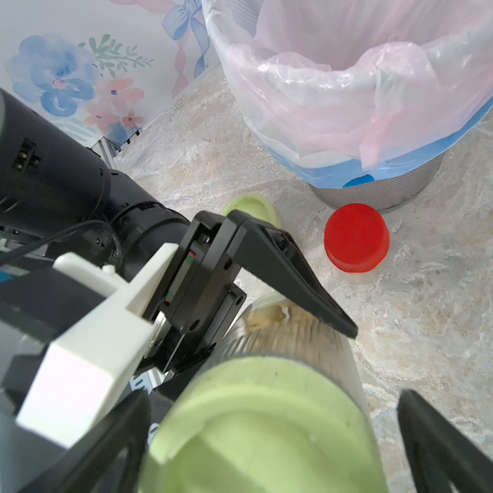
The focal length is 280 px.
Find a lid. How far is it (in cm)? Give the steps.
Pixel: (356, 230)
Endpoints: (324, 238), (389, 238)
Size in the image = 389 - 324 = 65 px
Physical size: about 6.9 cm
Depth = focal length * physical size / size in the image = 280 * 6.9 / 65 = 29.7 cm
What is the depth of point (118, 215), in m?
0.174
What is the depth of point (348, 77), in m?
0.165
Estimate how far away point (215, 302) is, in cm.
16.6
